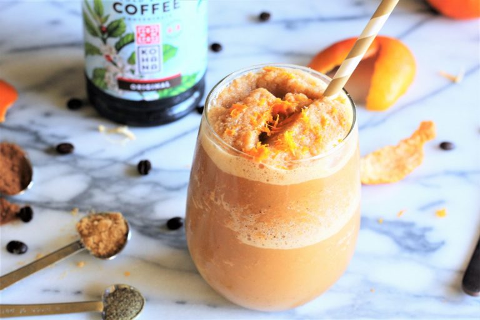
How much more distant than the spot at x=269, y=217 is the orange peel seen at x=384, y=68? In metres, please. Format: JSON
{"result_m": 0.167}
From the camera, how far is the blended coffee drink seen at x=274, y=187? In metres, please. Format: JSON
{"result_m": 0.475}
What depth does the camera see the ground spice in spoon seen at x=103, y=233 at? In metres, please. Format: JSON
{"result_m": 0.574}
What's the length of the vector from the ground spice in spoon seen at x=103, y=233 to the orange peel seen at x=384, y=68? In metres, please. Format: JSON
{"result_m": 0.213}
Find the distance between the spot at x=306, y=77 and the camera. In metres, please. Format: JSON
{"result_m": 0.511}
Which one is more in the foreground, the spot at x=64, y=139 or the spot at x=23, y=273? Format: JSON
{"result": "spot at x=23, y=273"}
